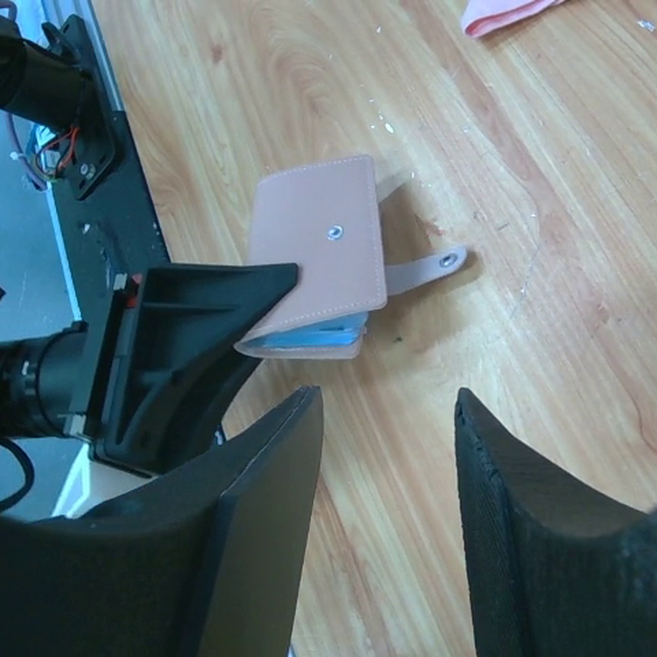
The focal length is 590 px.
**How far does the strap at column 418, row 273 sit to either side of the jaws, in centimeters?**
right 1.2 cm

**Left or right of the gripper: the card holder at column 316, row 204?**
left

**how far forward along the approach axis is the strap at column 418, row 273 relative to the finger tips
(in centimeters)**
15.8 cm

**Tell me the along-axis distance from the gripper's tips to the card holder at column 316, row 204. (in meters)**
0.189 m

